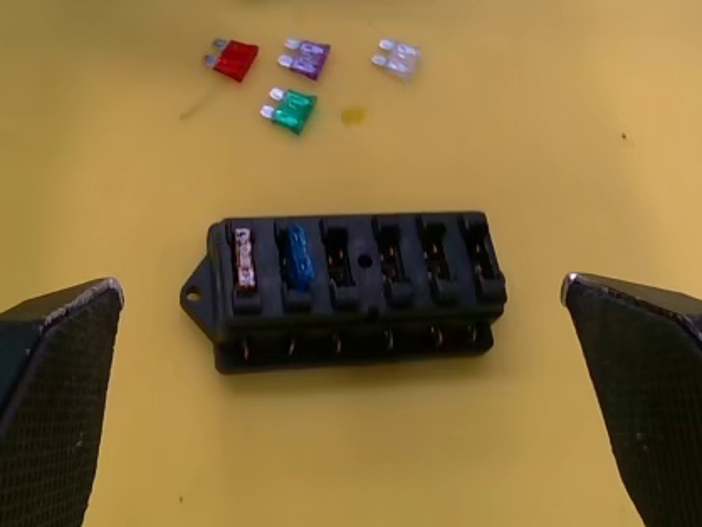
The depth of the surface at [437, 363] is 226 mm.
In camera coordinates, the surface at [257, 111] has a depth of 253 mm.
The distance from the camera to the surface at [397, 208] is 250 mm.
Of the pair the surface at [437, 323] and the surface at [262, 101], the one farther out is the surface at [262, 101].
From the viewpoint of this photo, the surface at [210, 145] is 241 mm away.
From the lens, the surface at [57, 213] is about 214 mm away.
